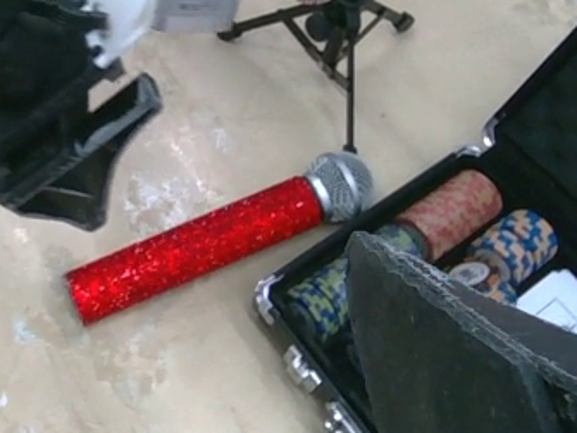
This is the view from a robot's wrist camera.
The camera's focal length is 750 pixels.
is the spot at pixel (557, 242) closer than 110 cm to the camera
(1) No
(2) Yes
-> (2)
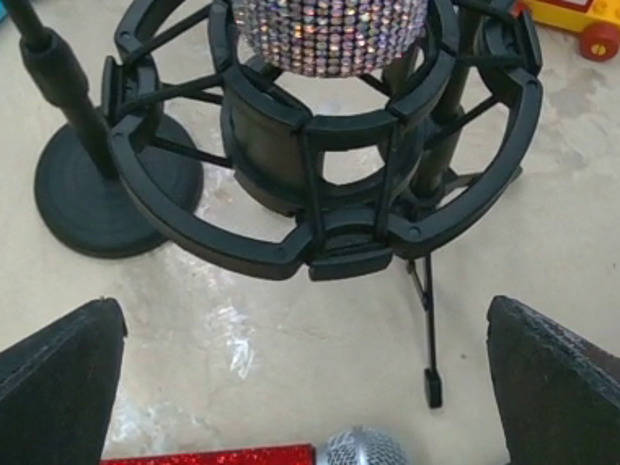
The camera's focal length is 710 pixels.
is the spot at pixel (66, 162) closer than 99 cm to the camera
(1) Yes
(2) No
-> (1)
